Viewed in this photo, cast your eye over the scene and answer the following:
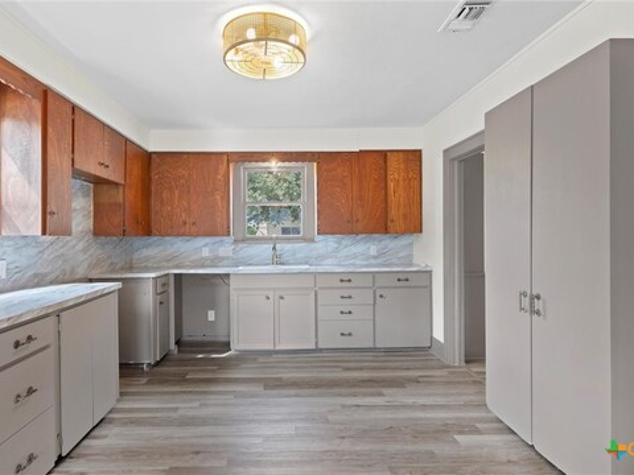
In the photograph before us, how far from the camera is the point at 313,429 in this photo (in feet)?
7.79

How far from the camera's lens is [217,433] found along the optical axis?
89.7 inches

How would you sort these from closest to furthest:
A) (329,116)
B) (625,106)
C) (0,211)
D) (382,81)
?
(625,106)
(0,211)
(382,81)
(329,116)

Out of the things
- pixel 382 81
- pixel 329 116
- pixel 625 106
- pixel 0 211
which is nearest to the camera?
pixel 625 106

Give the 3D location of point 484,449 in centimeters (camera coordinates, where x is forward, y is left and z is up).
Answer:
(224, -100, -128)

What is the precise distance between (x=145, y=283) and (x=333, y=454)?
2.33m

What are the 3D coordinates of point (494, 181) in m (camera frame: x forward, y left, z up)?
(2.52, -1.19, 0.38)

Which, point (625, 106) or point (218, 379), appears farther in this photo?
point (218, 379)

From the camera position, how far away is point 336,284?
155 inches

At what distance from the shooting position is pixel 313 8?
1964mm

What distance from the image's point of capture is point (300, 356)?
3.82m

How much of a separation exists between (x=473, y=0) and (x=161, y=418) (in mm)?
3238

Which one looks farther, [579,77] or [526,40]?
[526,40]

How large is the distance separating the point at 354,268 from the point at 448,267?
952 mm

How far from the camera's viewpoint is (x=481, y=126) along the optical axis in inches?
122

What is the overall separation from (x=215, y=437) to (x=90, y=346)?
1.00m

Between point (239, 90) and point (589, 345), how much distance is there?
2.88 meters

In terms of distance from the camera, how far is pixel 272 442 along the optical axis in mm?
2208

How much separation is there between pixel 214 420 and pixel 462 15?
3.01 meters

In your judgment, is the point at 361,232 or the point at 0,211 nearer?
the point at 0,211

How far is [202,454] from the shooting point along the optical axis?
81.1 inches

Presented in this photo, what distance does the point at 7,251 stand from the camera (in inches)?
87.6

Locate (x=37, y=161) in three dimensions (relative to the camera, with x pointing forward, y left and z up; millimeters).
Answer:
(2175, 1844, 500)
